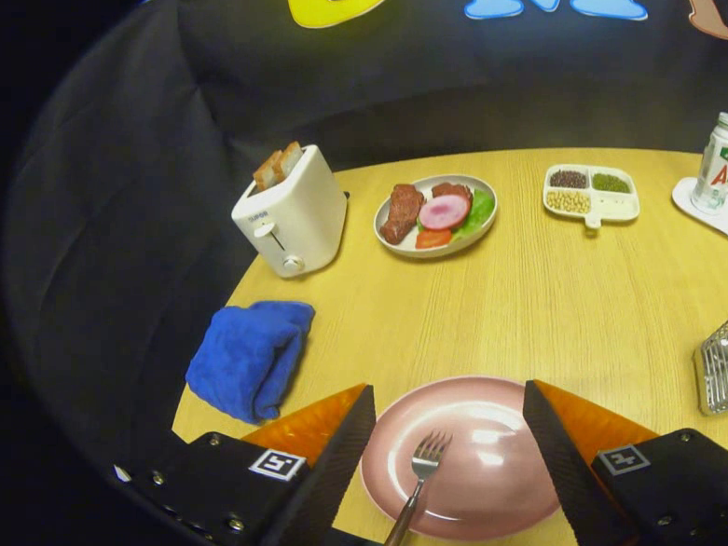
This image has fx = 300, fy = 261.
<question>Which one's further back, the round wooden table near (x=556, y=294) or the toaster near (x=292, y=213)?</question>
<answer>toaster</answer>
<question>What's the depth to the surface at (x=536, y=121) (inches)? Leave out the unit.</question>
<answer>16.6</answer>
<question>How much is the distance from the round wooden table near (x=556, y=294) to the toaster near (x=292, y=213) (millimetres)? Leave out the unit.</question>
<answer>341</answer>
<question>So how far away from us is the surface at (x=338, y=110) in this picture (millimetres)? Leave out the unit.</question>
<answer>537</answer>
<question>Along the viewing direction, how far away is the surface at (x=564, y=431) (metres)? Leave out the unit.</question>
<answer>0.076</answer>
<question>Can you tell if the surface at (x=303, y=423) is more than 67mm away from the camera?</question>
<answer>Yes</answer>
